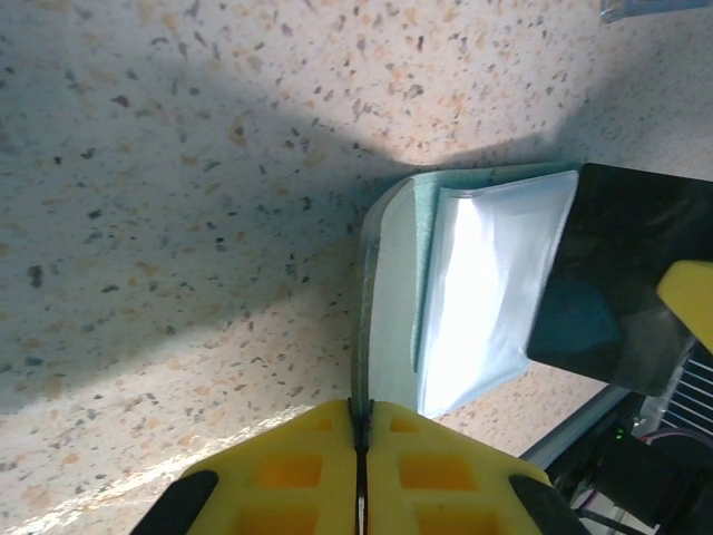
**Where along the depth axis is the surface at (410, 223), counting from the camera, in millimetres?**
About 130 millimeters

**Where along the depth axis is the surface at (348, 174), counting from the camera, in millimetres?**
About 116 millimeters

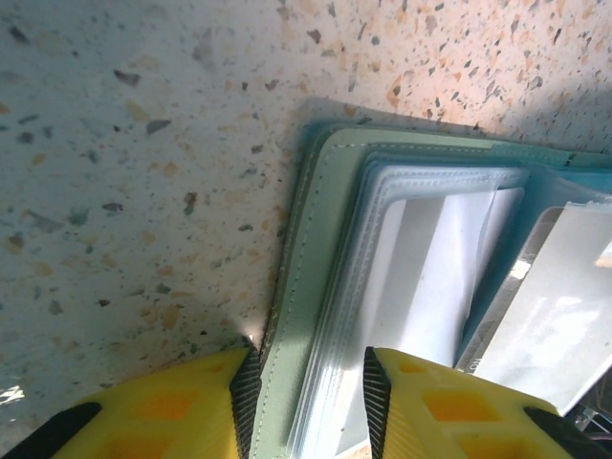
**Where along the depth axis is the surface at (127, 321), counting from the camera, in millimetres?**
About 69 millimeters

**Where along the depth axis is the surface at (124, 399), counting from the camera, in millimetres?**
About 64 millimeters

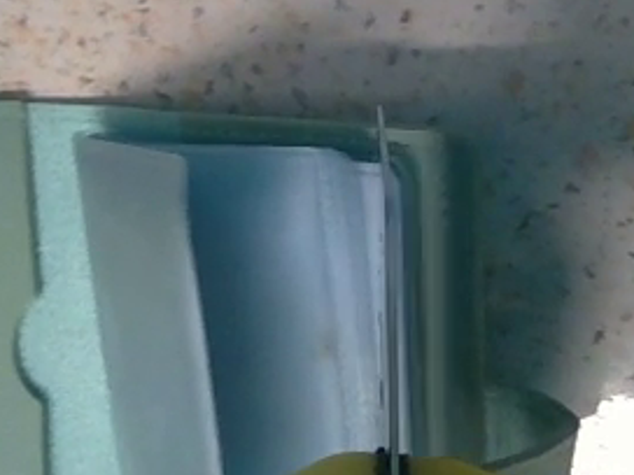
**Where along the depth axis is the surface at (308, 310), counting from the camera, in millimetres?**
About 143 millimeters

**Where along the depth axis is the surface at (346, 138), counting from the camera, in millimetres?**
About 149 millimeters

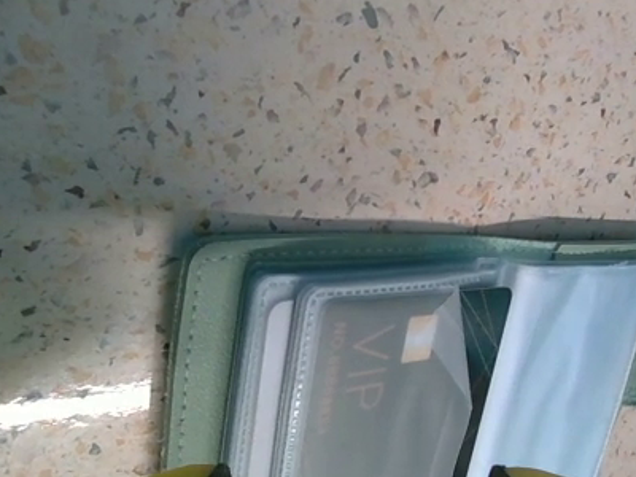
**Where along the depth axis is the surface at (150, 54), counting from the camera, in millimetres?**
About 103 millimeters

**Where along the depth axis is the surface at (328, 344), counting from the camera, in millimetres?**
About 120 millimeters

